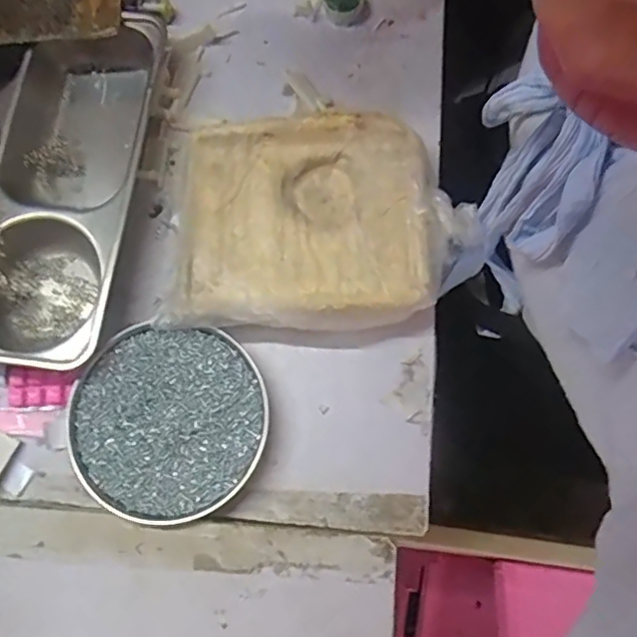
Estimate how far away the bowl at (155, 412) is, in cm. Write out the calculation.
Opposite edges: (149, 322), (149, 525)
True size ~ 14.2 cm
Apparent size = 525 - 322 = 203 px
Focal length ~ 590 px
Distance = focal length * true size / apparent size = 590 * 14.2 / 203 = 41.3 cm
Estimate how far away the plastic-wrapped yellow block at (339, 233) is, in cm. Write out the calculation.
Opposite edges: (181, 220), (475, 220)
True size ~ 21.9 cm
Apparent size = 475 - 181 = 294 px
Distance = focal length * true size / apparent size = 590 * 21.9 / 294 = 43.9 cm
